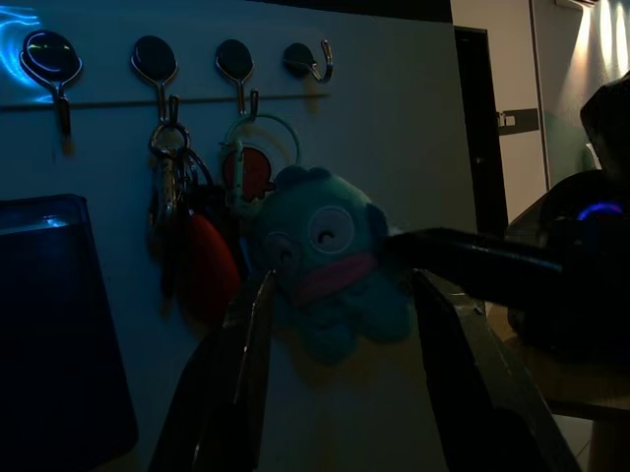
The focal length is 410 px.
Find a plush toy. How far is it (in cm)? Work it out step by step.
Position in the image: (320, 231)
Endpoints: (293, 166), (356, 342)
Span in pixels = √((356 − 293)² + (342 − 166)²) = 187 px
Real span ≈ 8.8 cm
Distance from the camera = focal length × real span / span in pixels = 410 × 8.8 / 187 = 19.3 cm
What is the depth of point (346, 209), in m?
0.18
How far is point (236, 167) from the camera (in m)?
0.18
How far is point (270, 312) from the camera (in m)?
0.11
